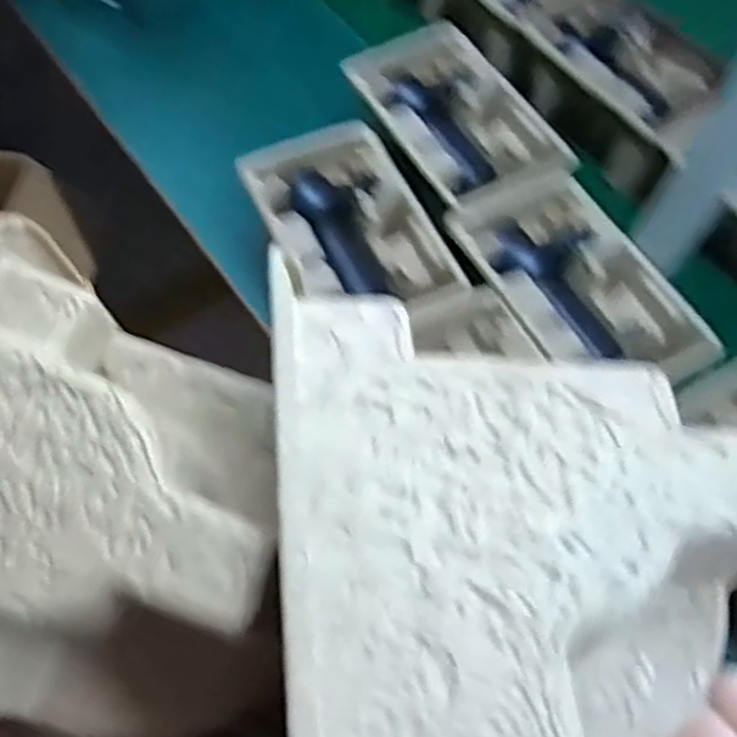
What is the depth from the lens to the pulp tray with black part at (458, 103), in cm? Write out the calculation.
Edges: (341, 63), (575, 168)
Actual size parallel to the image plane ≈ 26.9 cm
Size in the image = √((575 − 341)² + (168 − 63)²) = 256 px
Focal length ≈ 760 px
Depth = focal length × actual size / size in the image = 760 × 26.9 / 256 = 79.9 cm
